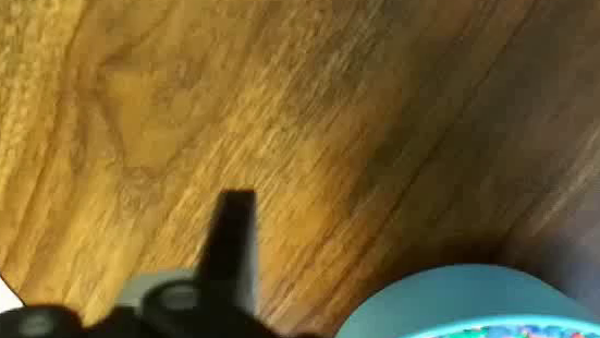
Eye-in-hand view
Q1. Could you check if the round blue plastic bowl near (445, 296) is closer to the camera than 830mm? (Y/N)
A1. Y

Q2. the depth at the point at (310, 192)? In millimeters, please. Digits only.
A2. 339

Q3. How much distance lies between the point at (320, 314) and the round blue plastic bowl near (445, 296), point to point? In millimeters, please. Digits only.
A3. 69

Q4. Camera distance of the point at (74, 72)? In millimeters, please. Digits only.
A4. 301

Q5. What distance is the point at (462, 219) from the camera at? In millimeters, please. Digits only.
A5. 351

Q6. Depth comparison between the point at (320, 314) and the point at (237, 85): which is farther?
A6. point at (320, 314)

